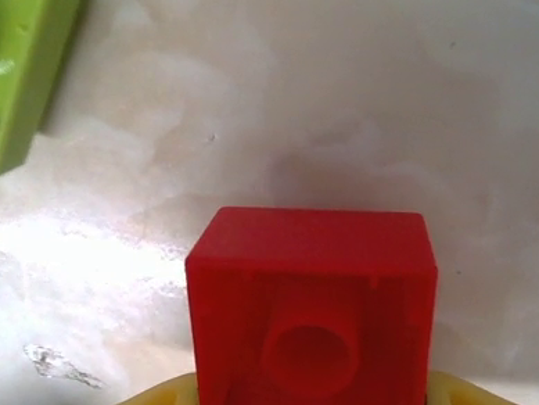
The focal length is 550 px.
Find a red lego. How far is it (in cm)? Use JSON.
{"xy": [312, 301], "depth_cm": 7.1}
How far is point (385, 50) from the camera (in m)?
0.084
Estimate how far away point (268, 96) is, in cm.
8.8
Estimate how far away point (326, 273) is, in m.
0.070
